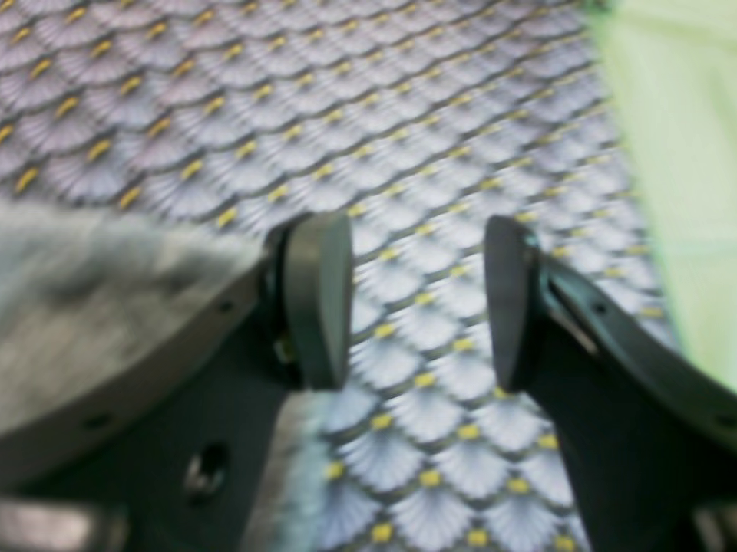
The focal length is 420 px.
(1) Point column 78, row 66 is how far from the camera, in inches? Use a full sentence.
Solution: Seen from the camera, point column 78, row 66 lies at a depth of 8.5 in.
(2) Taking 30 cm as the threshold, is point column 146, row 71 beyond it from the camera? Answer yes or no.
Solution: no
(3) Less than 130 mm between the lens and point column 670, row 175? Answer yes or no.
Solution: no
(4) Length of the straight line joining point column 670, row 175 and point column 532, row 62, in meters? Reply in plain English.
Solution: Straight-line distance, point column 670, row 175 to point column 532, row 62: 0.134 m.
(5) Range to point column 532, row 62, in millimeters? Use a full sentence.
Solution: From the lens, point column 532, row 62 is about 291 mm away.
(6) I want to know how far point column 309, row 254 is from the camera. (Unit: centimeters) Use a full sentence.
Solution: The camera sees point column 309, row 254 at a depth of 8.9 cm.
